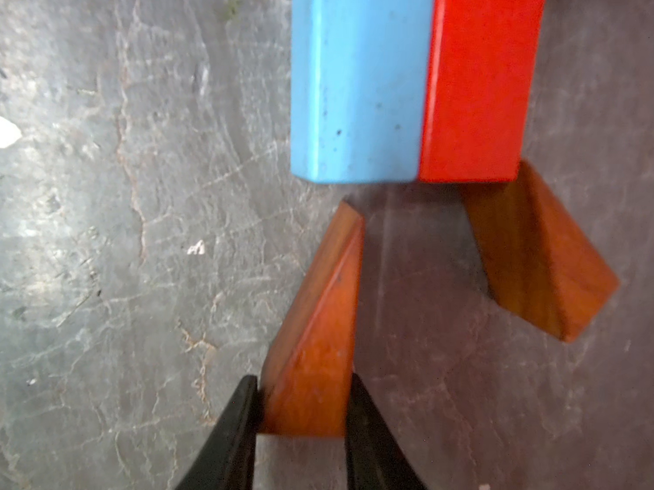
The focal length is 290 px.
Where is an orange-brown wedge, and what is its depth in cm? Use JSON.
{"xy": [539, 258], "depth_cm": 9.3}
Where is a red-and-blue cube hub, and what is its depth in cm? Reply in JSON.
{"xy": [416, 72], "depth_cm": 6.9}
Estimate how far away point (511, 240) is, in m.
0.099
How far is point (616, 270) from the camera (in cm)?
13.6
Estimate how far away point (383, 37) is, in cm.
6.6
